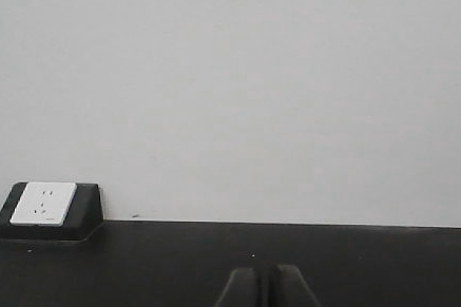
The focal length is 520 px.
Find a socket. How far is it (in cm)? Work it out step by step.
Pixel: (44, 202)
Edges: (18, 203), (70, 204)
Apparent size = √((70 − 18)² + (204 − 203)²) = 52 px
True size ≈ 8.7 cm
Distance = focal length × true size ÷ apparent size = 520 × 8.7 ÷ 52 = 87.0 cm
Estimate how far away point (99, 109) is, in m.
0.86
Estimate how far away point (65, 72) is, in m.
0.84
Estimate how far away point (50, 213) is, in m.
0.85
